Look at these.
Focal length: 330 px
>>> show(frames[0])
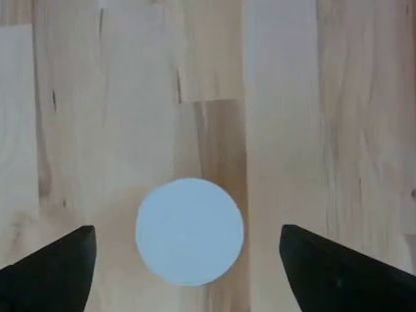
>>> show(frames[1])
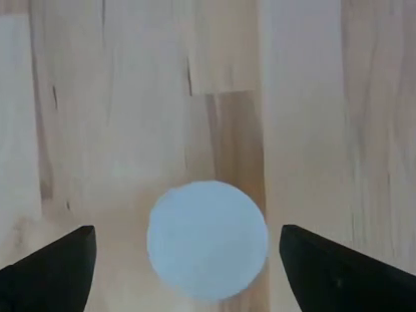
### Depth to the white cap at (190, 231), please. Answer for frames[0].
13.3 cm

